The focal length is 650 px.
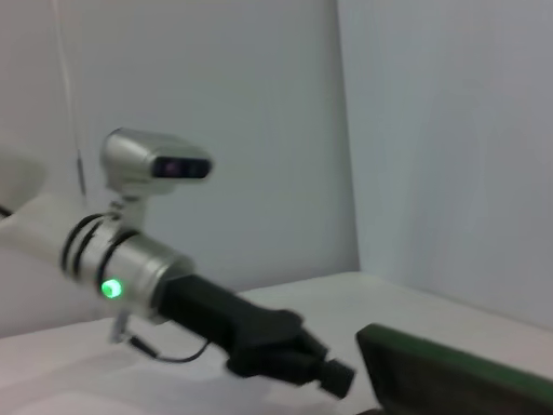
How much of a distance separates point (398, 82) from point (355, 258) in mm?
292

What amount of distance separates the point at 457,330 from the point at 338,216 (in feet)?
1.00

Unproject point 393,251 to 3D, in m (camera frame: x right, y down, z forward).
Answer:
(0.156, 0.058, 0.879)

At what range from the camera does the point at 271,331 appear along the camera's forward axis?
419 mm

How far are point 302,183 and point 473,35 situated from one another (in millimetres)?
332

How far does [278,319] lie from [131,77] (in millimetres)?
473

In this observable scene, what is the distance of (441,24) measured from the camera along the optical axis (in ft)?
2.36

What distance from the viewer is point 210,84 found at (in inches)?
33.34

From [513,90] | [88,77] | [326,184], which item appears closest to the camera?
[513,90]

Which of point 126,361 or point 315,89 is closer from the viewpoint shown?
point 126,361

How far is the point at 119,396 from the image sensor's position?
57.5 centimetres

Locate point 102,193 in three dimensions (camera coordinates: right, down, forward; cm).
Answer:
(-21.5, -1.7, 80.1)

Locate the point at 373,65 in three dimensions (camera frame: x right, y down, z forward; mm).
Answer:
(124, -183, 847)

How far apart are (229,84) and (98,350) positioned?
0.38m

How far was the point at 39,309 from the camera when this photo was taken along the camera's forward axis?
78.4 centimetres

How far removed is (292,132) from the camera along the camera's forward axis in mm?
911

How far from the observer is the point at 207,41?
0.84m

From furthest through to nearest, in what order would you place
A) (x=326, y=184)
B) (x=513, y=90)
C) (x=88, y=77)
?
(x=326, y=184)
(x=88, y=77)
(x=513, y=90)

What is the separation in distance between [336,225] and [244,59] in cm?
27.6

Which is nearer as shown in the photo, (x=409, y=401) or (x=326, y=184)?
(x=409, y=401)

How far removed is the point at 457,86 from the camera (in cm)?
71.2

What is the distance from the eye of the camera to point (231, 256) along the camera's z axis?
89.5 cm
